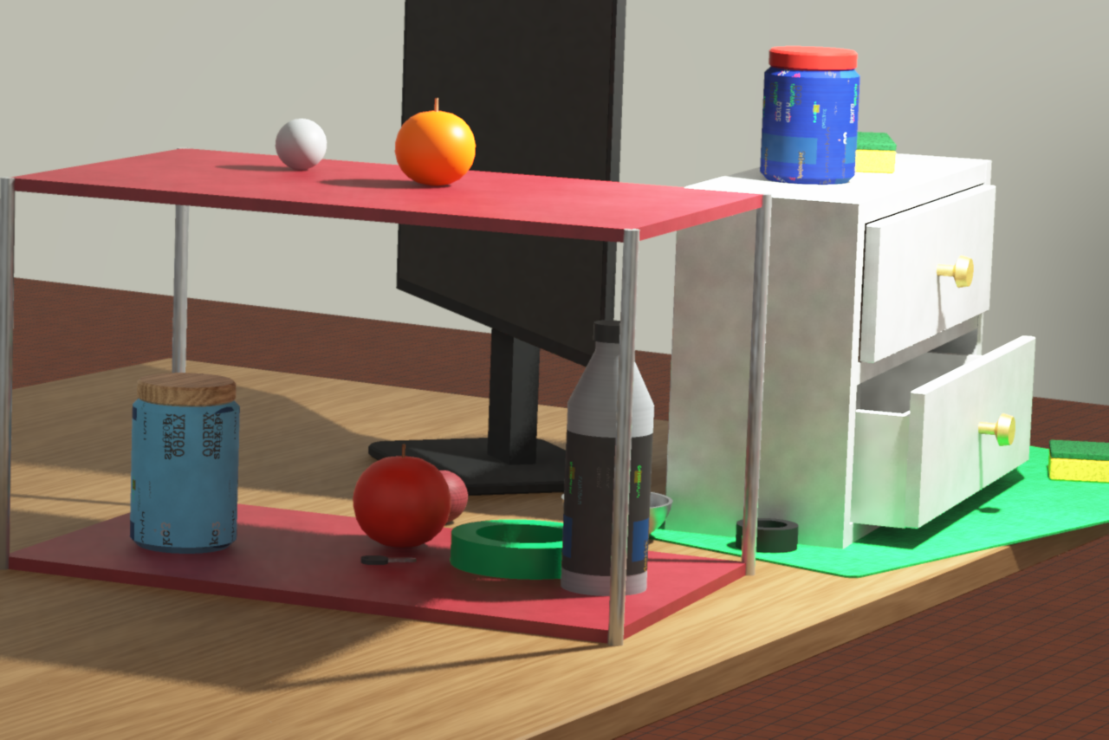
(1) What's the spatial distance between the ball at (301, 144) and the jar at (184, 463)? [feet]
Solution: 0.9 feet
(2) need distance the monitor at (513, 284) to pixel (702, 273)
[feet]
Solution: 0.9 feet
(3) Say how far pixel (218, 470) is from pixel (820, 568). [feet]
Solution: 1.6 feet
(4) depth from camera for the jar at (184, 463)
[feet]
Solution: 10.0 feet
